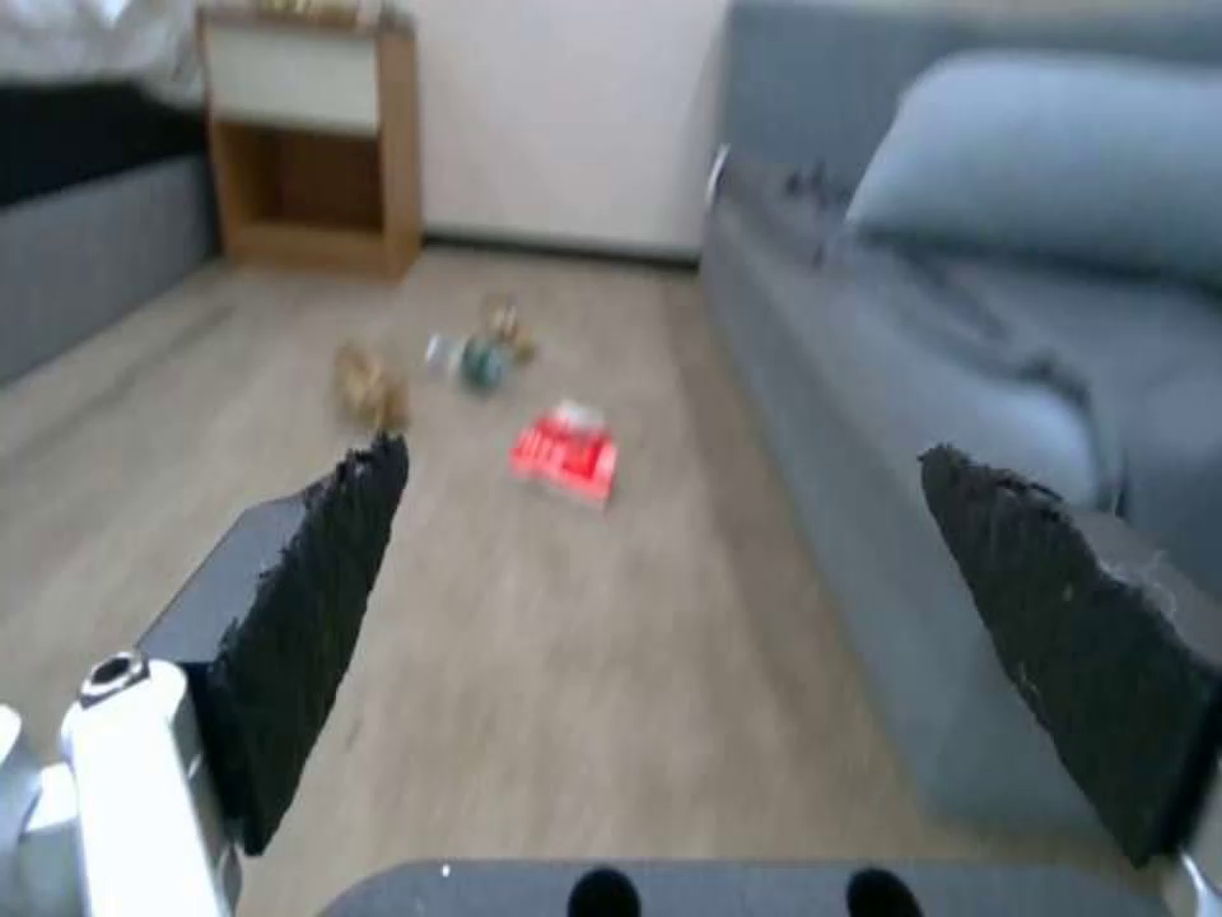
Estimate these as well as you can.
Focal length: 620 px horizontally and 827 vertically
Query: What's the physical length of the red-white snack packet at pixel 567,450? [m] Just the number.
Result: 0.152
